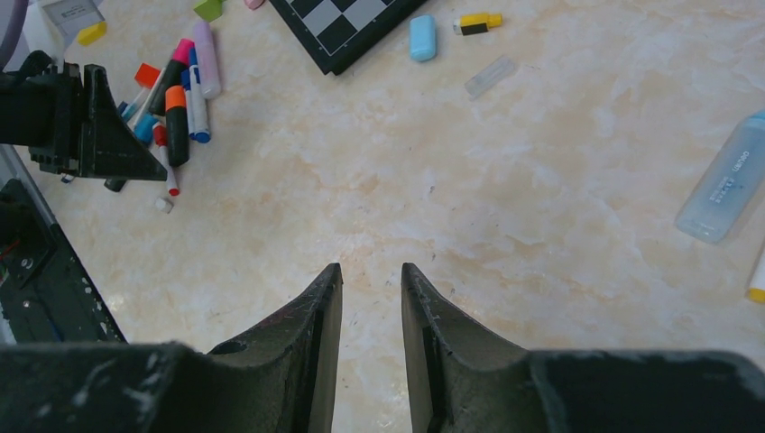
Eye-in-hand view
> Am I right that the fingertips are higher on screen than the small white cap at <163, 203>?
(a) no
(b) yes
a
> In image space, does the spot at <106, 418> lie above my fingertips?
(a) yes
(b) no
b
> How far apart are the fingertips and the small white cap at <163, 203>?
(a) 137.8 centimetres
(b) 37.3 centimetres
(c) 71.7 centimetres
b
